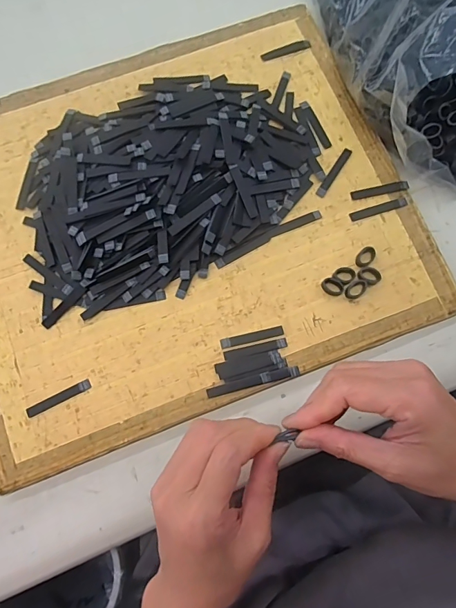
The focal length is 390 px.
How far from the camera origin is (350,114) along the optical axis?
16.62 inches

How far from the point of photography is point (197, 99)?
1.352 ft

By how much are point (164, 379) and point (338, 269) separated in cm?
19.7

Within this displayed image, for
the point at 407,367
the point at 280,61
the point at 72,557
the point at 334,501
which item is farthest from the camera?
the point at 280,61

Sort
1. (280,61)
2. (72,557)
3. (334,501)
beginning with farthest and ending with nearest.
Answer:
1. (280,61)
2. (334,501)
3. (72,557)

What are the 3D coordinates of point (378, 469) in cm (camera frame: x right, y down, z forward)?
(9.1, 10.0, 23.6)

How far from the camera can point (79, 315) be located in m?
0.377

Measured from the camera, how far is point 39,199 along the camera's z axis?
395 mm

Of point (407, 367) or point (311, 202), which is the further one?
point (311, 202)

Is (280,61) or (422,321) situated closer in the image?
(422,321)

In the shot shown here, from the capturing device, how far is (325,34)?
447 mm

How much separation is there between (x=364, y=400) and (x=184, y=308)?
0.658 ft

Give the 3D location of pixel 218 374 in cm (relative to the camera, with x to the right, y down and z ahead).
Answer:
(-0.9, 6.6, 36.5)

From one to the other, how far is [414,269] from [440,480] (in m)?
0.218

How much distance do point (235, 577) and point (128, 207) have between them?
0.306 m

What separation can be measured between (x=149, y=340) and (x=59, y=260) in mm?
119

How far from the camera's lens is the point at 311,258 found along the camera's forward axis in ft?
1.282

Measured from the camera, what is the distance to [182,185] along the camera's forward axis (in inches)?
14.81

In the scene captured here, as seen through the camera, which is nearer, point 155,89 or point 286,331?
point 286,331

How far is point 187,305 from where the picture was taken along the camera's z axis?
38.0cm

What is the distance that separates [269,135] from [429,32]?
16.1 cm

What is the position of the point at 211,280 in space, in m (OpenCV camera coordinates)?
(-0.016, -0.023, 0.385)

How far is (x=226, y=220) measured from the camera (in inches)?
15.11
